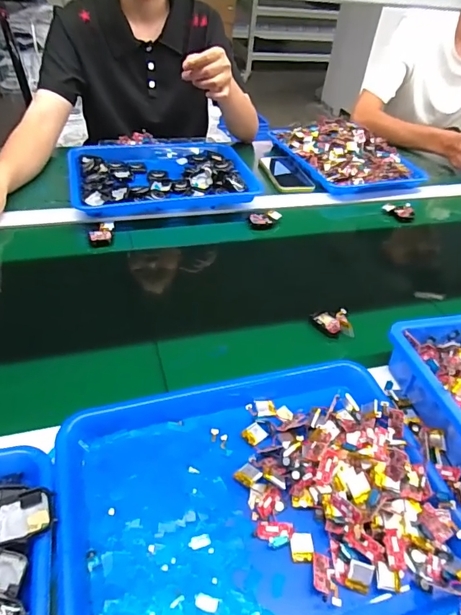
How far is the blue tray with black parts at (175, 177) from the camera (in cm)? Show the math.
Edge pixels: (69, 191), (257, 177)
Physical span ≈ 36.3 cm
Apparent span = sqrt((257 - 69)^2 + (191 - 177)^2) = 189 px
Focal length ≈ 440 px
Distance from the camera = focal length * physical span / apparent span = 440 * 36.3 / 189 = 84.5 cm
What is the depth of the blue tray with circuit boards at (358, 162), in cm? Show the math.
Edge pixels: (271, 132), (427, 180)
Physical span ≈ 36.1 cm
Apparent span = sqrt((427 - 271)^2 + (180 - 132)^2) = 163 px
Distance from the camera = focal length * physical span / apparent span = 440 * 36.1 / 163 = 97.4 cm
